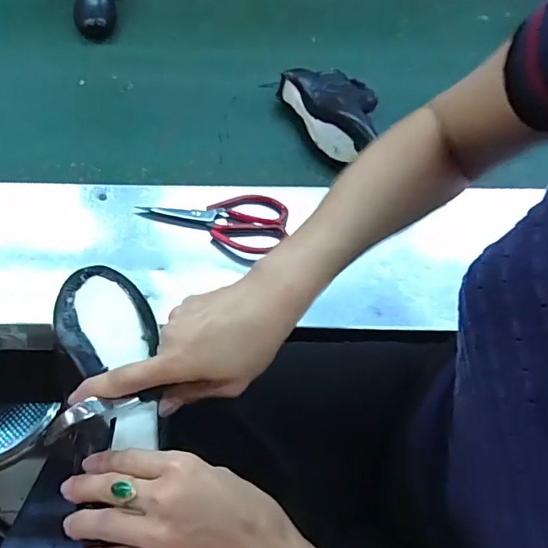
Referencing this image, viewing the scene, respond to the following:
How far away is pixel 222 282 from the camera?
0.558 metres

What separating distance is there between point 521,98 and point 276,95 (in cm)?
59.1

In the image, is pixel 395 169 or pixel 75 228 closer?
pixel 395 169

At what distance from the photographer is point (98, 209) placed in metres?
0.597

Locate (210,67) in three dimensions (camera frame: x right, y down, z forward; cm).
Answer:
(-13.6, -41.8, 89.8)

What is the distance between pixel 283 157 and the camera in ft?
2.470

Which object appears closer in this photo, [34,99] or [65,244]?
[65,244]

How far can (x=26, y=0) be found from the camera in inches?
37.26

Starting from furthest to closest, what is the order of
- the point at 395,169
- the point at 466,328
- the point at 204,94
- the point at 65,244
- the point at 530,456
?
the point at 204,94 > the point at 65,244 > the point at 395,169 > the point at 466,328 > the point at 530,456

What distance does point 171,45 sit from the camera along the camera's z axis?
95.0cm

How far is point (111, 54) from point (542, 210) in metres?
0.889

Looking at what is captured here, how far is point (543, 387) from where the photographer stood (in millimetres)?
221

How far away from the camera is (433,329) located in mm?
572

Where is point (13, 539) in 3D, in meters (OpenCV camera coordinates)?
(-0.481, 0.483, 0.781)

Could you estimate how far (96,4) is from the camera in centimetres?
87.0

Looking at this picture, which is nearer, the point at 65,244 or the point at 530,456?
the point at 530,456

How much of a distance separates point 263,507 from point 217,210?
0.420 metres

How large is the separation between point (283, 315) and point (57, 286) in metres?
0.345

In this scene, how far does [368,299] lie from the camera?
0.582m

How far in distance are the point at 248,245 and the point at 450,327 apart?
0.255 meters

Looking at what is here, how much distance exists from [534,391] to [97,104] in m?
0.784

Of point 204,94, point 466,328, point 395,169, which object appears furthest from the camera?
point 204,94

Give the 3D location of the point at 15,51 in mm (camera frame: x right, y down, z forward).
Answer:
(-515, -442, 815)
